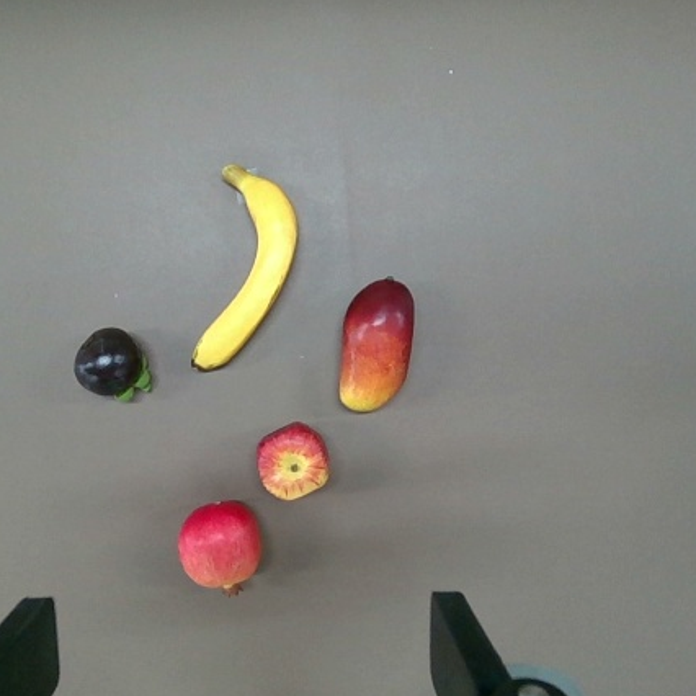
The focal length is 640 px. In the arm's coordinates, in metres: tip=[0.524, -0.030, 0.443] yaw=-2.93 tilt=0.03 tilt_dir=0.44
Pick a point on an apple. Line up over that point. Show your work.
Apple: pixel (294, 463)
Where the gripper would land: (292, 389)
Error right in the picture ≈ 0.003 m
Error up in the picture ≈ -0.058 m
Picture right, in the arm's axes = (cos(yaw), sin(yaw)) = (cos(-2.93), sin(-2.93)) = (-0.978, -0.210)
Picture up, in the arm's axes = (-sin(yaw), cos(yaw)) = (0.210, -0.978)
Move = error right × picture right + error up × picture up = 0.003 × (-0.978, -0.210) + (-0.058) × (0.210, -0.978) = (-0.015, 0.056) m
New position = tip + move = (0.524, -0.030) + (-0.015, 0.056) = (0.509, 0.026) m
Length of the move = √((-0.015)² + 0.056²) = 0.058 m
Lined up before the move (within 0.02 m)? 0.058 ≥ 0.02, so no
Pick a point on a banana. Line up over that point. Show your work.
Banana: pixel (255, 268)
Where the gripper would land: (292, 389)
Error right in the picture ≈ -0.030 m
Error up in the picture ≈ 0.114 m
Picture right, in the arm's axes = (cos(yaw), sin(yaw)) = (cos(-2.93), sin(-2.93)) = (-0.978, -0.210)
Picture up, in the arm's axes = (-sin(yaw), cos(yaw)) = (0.210, -0.978)
Move = error right × picture right + error up × picture up = -0.030 × (-0.978, -0.210) + 0.114 × (0.210, -0.978) = (0.053, -0.105) m
New position = tip + move = (0.524, -0.030) + (0.053, -0.105) = (0.577, -0.135) m
Length of the move = √(0.053² + (-0.105)²) = 0.118 m
Lined up before the move (within 0.02 m)? 0.118 ≥ 0.02, so no
